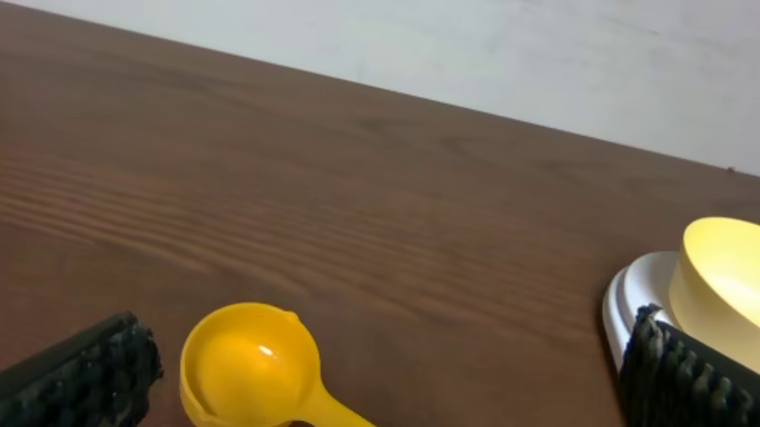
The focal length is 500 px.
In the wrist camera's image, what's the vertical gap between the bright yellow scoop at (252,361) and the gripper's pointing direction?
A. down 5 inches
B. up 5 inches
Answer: A
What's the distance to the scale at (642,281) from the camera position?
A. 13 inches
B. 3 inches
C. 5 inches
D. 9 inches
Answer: A
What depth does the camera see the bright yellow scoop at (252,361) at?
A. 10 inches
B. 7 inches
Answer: A
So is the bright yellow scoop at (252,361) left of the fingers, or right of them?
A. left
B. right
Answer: A
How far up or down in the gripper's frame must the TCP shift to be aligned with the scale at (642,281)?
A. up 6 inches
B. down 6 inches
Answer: B
